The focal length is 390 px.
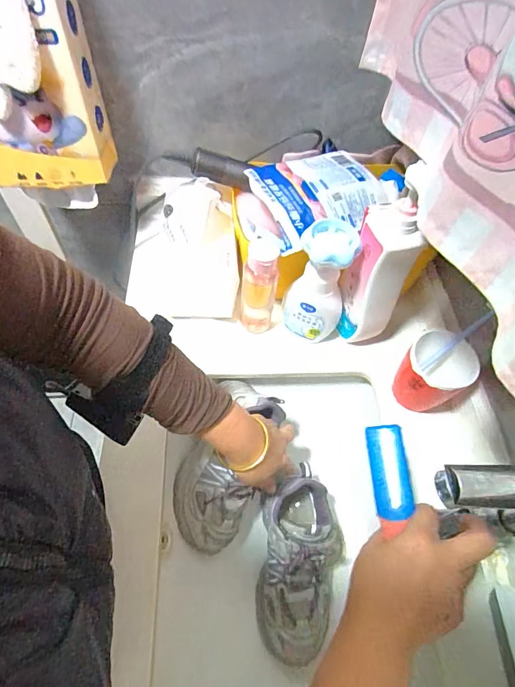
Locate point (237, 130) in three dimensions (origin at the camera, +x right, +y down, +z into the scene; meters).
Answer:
(-0.032, -0.341, 0.627)

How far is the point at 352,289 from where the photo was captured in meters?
0.525

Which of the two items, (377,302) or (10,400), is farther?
(377,302)

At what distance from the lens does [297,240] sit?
48.1 cm

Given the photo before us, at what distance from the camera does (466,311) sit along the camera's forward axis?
1.990 ft

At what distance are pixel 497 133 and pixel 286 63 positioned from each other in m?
0.407

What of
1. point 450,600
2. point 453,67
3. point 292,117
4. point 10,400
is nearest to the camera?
point 10,400

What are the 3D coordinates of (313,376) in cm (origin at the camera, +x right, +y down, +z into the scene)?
(8.3, 5.0, 58.3)

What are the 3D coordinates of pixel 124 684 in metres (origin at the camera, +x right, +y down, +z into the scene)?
(-0.127, 0.324, 0.375)

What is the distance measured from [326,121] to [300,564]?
64.0cm

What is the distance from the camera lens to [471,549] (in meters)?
0.310

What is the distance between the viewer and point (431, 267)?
0.612m

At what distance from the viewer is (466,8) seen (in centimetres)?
31.0

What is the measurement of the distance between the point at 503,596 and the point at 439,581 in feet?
0.695

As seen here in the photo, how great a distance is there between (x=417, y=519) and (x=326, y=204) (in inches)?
15.45

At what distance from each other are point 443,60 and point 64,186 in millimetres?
487

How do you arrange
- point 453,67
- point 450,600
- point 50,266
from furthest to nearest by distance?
point 453,67
point 450,600
point 50,266

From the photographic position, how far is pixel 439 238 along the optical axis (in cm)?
32.5

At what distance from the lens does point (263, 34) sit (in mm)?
513

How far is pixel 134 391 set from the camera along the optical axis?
364 millimetres

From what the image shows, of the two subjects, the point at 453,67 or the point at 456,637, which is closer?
the point at 453,67

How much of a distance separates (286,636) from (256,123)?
0.713 m
